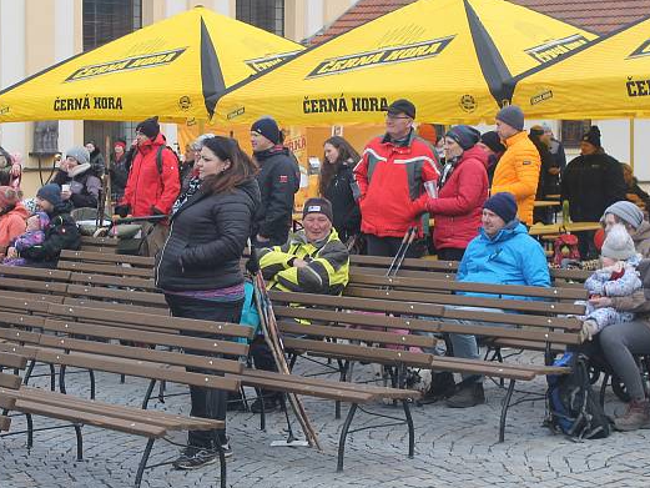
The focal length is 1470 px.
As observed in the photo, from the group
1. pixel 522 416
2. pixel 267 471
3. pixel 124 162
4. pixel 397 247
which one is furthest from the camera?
pixel 124 162

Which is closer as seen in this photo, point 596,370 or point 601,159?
point 596,370

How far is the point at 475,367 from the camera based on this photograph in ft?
28.2

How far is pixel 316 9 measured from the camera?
27.6 metres

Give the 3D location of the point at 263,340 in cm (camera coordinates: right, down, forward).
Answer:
(-39, 61, 936)

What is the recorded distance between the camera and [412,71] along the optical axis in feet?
38.3

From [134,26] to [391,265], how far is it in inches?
611

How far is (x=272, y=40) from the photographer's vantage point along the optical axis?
14.6 metres

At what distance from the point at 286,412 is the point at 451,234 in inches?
99.3

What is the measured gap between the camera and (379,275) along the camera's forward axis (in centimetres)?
1007

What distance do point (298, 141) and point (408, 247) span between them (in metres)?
10.2

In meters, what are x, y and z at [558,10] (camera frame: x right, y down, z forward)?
(4.08, -4.08, 25.98)

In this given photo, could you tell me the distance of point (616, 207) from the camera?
899 centimetres

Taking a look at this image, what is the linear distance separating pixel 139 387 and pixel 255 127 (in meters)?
2.05

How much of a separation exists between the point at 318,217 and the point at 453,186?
1429mm

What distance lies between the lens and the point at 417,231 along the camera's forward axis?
1076 cm

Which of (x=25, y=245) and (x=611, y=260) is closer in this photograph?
(x=611, y=260)

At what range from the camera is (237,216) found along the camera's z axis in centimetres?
773

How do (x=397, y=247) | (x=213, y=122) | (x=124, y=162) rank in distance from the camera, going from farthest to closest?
(x=124, y=162) > (x=213, y=122) > (x=397, y=247)

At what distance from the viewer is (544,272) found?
30.2 ft

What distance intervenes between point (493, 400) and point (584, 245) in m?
5.84

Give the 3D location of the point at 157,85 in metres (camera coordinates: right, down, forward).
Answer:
(-1.51, -1.44, 13.31)

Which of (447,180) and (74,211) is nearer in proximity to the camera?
(447,180)
